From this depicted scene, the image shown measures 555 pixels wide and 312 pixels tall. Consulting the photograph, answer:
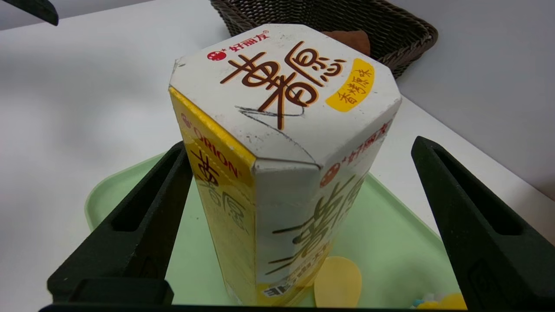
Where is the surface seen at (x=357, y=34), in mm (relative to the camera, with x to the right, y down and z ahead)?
(106, -167, 379)

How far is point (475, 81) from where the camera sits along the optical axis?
0.34 meters

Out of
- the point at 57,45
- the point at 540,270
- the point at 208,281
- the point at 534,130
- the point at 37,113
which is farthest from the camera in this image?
the point at 57,45

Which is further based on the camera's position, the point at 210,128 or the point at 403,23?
the point at 403,23

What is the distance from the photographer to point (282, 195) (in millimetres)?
74

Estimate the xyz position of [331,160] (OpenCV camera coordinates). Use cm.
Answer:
(1.3, 0.1, 6.9)

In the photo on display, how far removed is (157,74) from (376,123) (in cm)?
43.0

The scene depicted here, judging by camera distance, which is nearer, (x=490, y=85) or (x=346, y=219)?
(x=346, y=219)

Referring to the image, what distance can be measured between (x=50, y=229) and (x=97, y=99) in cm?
19.6

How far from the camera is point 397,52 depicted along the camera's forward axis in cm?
30.4

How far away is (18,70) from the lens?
0.42 meters

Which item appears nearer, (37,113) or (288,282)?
(288,282)

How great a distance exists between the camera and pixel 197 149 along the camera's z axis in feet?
0.30

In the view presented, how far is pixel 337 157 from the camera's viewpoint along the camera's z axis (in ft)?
0.23

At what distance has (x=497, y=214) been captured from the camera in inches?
3.11

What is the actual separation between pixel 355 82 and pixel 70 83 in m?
0.47

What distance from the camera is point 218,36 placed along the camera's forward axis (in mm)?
511

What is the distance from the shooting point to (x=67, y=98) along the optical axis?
1.266ft

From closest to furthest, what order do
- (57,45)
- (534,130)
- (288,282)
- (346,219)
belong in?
(288,282), (346,219), (534,130), (57,45)

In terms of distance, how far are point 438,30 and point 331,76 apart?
0.35 meters

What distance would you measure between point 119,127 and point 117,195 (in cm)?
10.6

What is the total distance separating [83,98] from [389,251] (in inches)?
17.08

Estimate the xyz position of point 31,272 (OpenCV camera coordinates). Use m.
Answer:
(-0.217, 0.101, 0.244)
